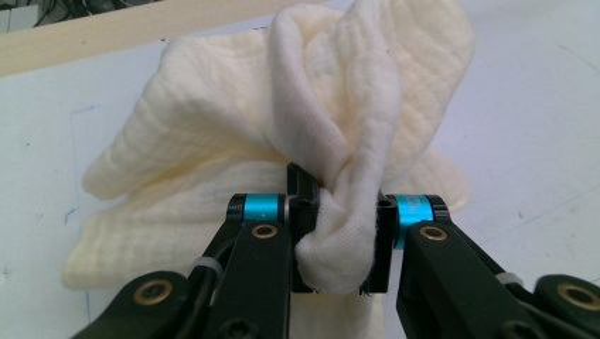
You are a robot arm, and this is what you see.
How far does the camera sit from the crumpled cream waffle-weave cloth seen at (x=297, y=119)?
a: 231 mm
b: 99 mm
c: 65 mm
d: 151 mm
b
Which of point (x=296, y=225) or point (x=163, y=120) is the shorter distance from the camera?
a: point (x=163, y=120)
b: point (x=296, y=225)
b
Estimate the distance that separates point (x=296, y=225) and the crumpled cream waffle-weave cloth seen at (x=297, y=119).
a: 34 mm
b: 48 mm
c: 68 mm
a
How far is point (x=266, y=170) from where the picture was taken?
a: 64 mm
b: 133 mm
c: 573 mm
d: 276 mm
b
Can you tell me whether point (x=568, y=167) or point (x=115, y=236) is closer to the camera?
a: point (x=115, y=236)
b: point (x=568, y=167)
a
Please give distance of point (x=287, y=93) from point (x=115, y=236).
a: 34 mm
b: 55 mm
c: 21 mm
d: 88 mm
d
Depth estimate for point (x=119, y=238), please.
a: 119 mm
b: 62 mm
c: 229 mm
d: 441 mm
a
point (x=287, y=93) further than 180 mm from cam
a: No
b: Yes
a
